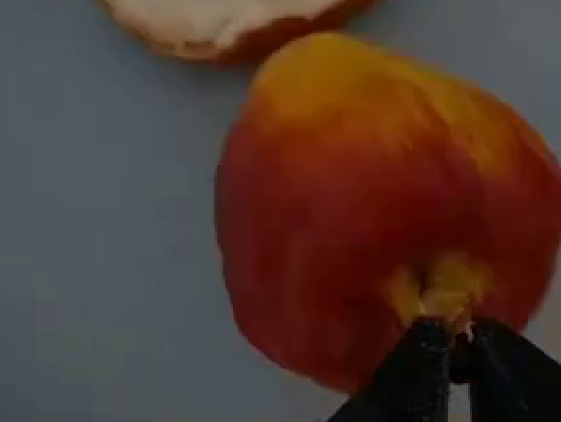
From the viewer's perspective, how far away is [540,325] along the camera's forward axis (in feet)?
0.603

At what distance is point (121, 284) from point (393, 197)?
0.108m

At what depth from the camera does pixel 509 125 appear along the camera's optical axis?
116mm

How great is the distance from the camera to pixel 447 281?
0.368 feet

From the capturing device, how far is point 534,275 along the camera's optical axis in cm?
11.6

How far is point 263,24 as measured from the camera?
0.172 meters

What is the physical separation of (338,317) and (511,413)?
4.9 centimetres

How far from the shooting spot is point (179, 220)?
19.2 centimetres

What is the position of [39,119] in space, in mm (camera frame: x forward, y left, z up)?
(194, 66, 25)

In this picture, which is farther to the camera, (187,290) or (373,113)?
(187,290)

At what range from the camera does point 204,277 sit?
19.2 cm

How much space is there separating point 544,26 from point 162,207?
0.129 metres

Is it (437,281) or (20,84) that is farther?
(20,84)

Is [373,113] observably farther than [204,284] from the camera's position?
No

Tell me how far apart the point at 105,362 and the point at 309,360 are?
0.291ft

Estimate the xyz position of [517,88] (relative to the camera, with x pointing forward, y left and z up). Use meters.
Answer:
(0.188, -0.073, 0.038)

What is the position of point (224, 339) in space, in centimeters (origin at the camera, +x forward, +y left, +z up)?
(19.1, 1.6, -3.8)

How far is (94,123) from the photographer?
0.193 meters

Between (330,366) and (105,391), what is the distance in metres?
0.093

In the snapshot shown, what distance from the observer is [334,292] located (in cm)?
11.4

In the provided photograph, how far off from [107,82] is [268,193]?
0.302 ft
